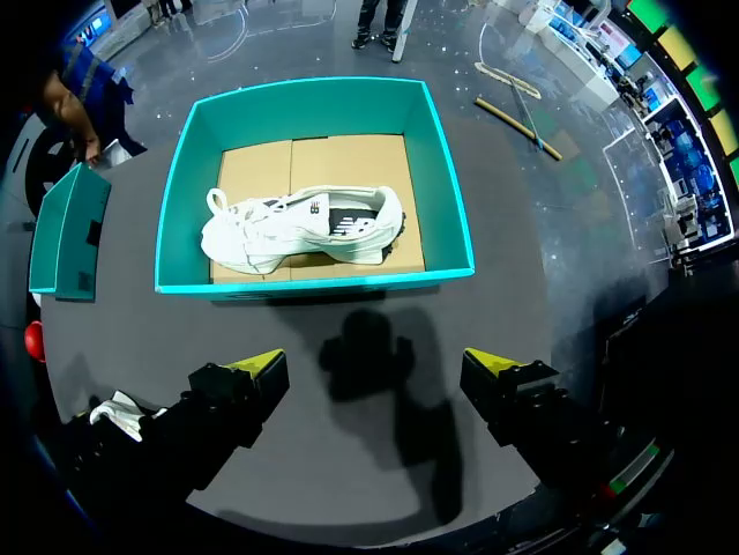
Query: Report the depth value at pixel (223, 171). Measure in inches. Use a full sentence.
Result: Pixel (223, 171) has a depth from the camera of 14.4in.
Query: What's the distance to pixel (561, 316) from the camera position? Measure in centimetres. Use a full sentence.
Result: From the viewpoint of this photo, pixel (561, 316) is 128.3cm away.
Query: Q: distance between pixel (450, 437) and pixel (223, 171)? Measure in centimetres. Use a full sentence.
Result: The real-world distance between pixel (450, 437) and pixel (223, 171) is approximately 63.2cm.
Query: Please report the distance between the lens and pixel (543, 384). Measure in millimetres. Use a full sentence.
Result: In this image, the depth of pixel (543, 384) is roughly 66mm.
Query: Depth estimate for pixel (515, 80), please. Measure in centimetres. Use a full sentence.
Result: The camera sees pixel (515, 80) at a depth of 172.6cm.
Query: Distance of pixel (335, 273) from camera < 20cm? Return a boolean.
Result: false
